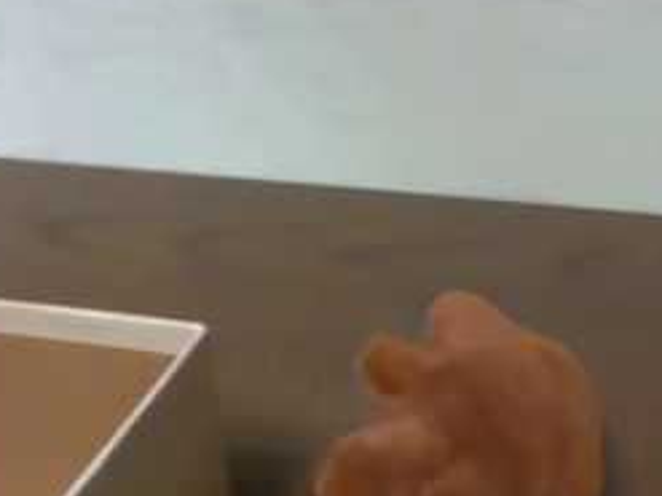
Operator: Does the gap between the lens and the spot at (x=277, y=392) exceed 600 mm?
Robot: No.
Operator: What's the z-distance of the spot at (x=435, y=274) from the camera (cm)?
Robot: 51.5
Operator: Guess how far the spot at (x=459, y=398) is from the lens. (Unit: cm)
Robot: 28.3
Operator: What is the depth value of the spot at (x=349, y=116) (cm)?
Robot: 61.3
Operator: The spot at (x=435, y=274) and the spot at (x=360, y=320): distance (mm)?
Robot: 65
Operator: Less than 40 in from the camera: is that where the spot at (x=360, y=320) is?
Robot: Yes.
